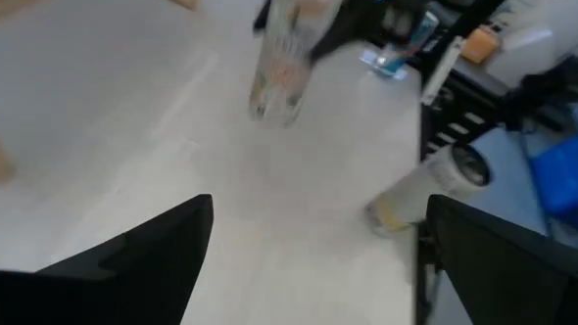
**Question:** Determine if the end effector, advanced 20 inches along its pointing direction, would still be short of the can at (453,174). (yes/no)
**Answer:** No

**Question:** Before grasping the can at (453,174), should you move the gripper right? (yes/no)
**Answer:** Yes

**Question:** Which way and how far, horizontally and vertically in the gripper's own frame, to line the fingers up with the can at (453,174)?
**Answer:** Right by 6.1 inches / down by 3.0 inches

